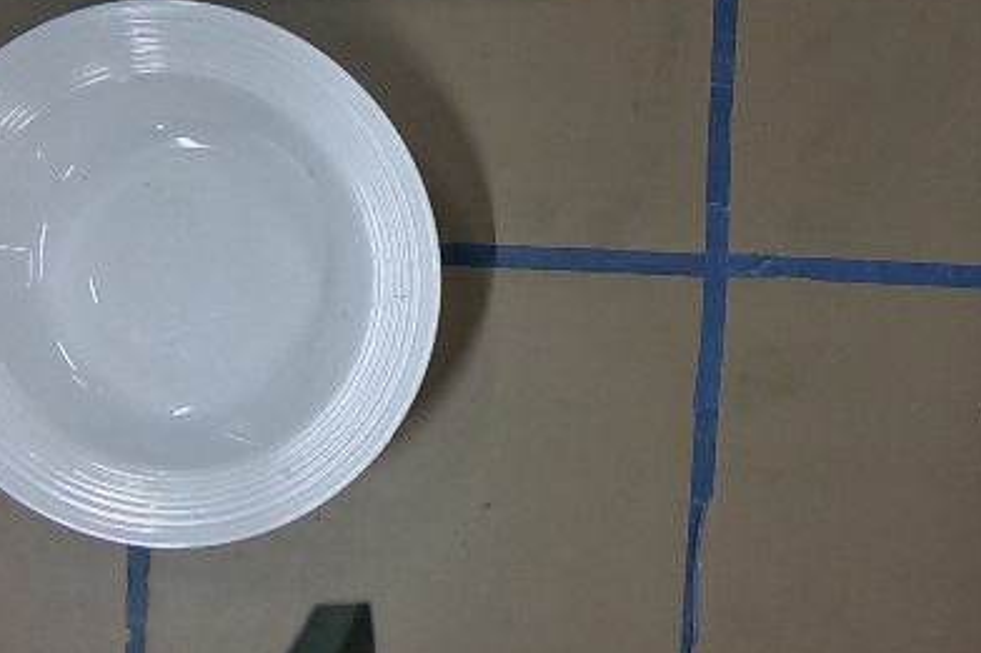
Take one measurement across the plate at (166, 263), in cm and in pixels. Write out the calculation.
Actual span ~ 22.3 cm
Opposite edges: (165, 1), (165, 546)
Apparent span = 546 - 1 = 545 px
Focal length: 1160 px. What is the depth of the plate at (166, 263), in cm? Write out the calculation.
Distance = focal length * actual span / apparent span = 1160 * 22.3 / 545 = 47.5 cm
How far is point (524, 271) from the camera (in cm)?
50.0
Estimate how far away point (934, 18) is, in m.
0.491
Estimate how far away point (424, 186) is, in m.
0.465
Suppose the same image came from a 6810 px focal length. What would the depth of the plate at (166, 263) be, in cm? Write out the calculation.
Distance = focal length * actual span / apparent span = 6810 * 22.3 / 545 = 278.6 cm
